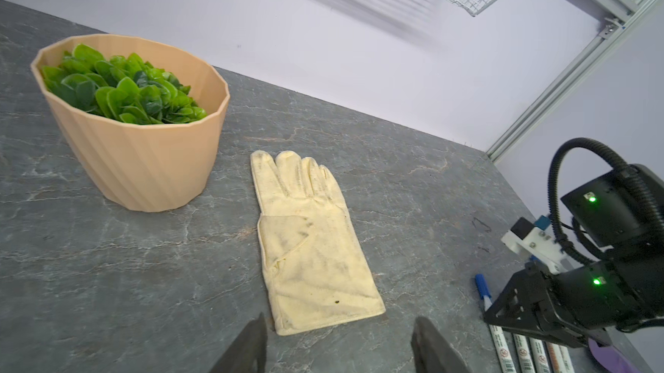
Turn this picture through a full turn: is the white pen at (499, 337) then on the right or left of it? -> right
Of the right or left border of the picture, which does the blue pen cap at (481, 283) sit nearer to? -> right
